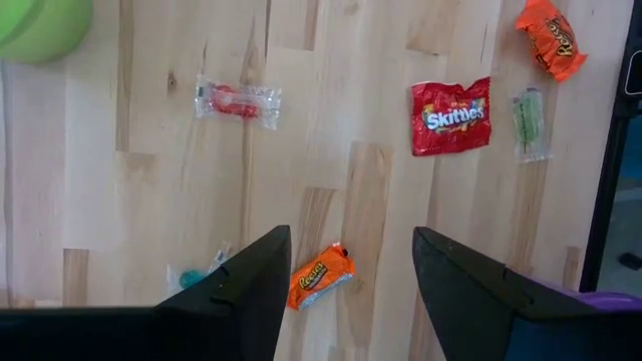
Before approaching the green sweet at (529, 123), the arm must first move 0.194 metres right and 0.002 metres up.
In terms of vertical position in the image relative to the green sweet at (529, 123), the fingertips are further down.
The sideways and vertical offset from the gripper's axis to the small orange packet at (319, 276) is 0.015 metres left and 0.137 metres down.
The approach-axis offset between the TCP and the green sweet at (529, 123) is 0.226 metres.
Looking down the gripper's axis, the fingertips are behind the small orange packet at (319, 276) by 0.169 metres.
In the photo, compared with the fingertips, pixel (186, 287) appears lower.
